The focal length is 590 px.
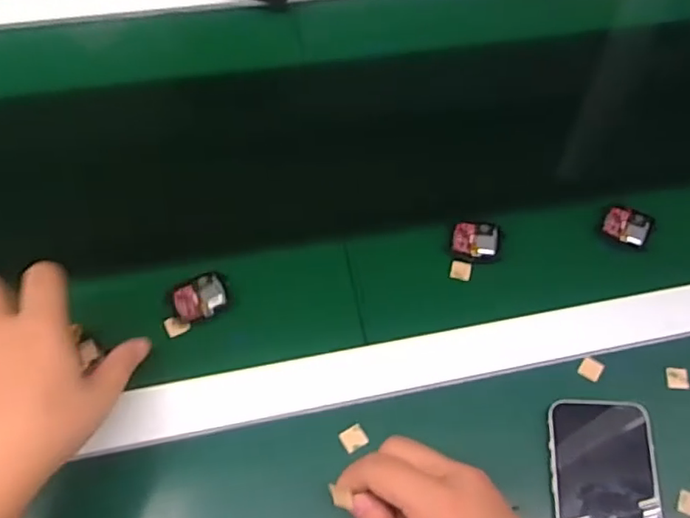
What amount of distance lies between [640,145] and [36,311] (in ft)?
2.407

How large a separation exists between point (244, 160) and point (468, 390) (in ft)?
2.580

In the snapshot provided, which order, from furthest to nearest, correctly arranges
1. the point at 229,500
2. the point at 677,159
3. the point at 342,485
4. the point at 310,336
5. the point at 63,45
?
the point at 677,159
the point at 63,45
the point at 310,336
the point at 229,500
the point at 342,485

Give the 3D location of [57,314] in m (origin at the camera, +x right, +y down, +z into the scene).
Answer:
(-0.171, 0.037, 0.381)

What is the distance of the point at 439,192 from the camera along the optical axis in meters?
1.064

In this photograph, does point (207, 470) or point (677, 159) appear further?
point (677, 159)

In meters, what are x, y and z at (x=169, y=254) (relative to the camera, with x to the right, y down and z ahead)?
(-0.306, 0.000, 1.116)

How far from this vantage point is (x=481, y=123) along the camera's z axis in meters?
0.990

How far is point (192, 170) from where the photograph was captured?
1.094 metres

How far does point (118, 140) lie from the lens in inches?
40.87

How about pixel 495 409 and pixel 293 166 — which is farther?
pixel 293 166

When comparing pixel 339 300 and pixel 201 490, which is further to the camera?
pixel 339 300

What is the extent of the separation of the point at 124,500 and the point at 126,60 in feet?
1.427

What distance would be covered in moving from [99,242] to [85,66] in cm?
49.5

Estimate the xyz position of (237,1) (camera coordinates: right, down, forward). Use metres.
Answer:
(-0.102, -0.255, 0.650)

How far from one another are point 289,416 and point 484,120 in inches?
28.16

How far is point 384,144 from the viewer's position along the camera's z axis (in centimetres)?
107.7

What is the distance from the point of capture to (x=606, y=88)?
833mm

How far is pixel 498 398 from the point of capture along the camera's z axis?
1.343 ft

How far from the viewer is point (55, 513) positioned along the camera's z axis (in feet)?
1.280

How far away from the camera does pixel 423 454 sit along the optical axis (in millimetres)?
321

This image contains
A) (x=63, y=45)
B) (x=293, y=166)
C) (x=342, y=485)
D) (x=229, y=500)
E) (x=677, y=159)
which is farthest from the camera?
(x=293, y=166)

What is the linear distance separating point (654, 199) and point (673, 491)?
49.1cm
